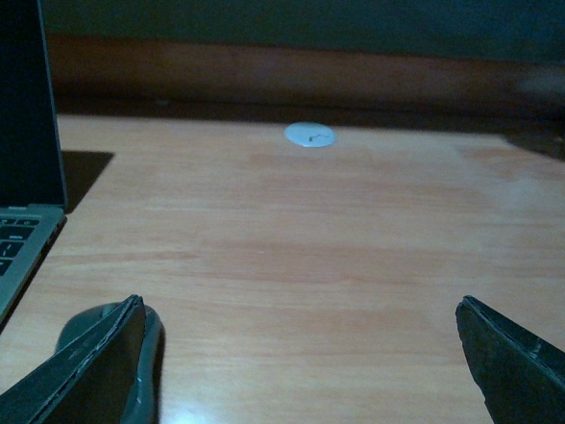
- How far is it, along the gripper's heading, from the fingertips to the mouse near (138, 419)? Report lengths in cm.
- It's 4 cm.
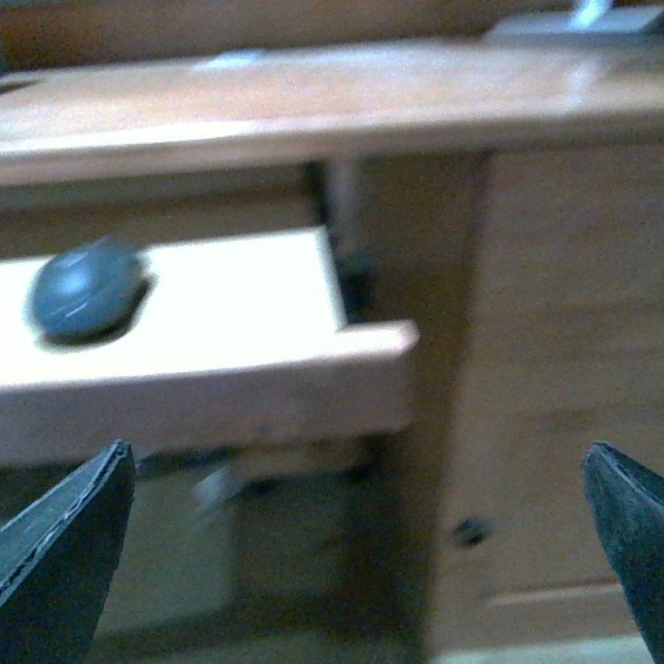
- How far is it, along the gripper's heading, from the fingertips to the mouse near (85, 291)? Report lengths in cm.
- It's 18 cm.
